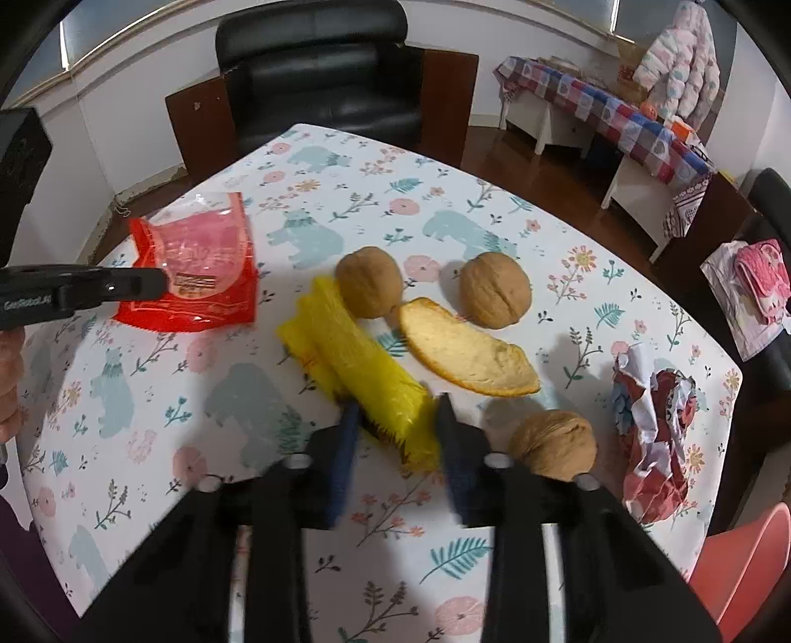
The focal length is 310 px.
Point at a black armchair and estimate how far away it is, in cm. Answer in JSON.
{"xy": [322, 74], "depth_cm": 84.8}
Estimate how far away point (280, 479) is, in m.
0.07
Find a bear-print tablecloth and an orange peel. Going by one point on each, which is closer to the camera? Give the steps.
Bear-print tablecloth: at (307, 238), depth ≈ 19.3 cm
Orange peel: at (460, 351), depth ≈ 13.7 cm
Compare the depths: 13.7 < 19.3
Closer to the camera: orange peel
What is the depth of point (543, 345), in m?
0.15
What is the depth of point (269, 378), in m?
0.14
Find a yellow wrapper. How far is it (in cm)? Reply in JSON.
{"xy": [356, 366], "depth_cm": 11.8}
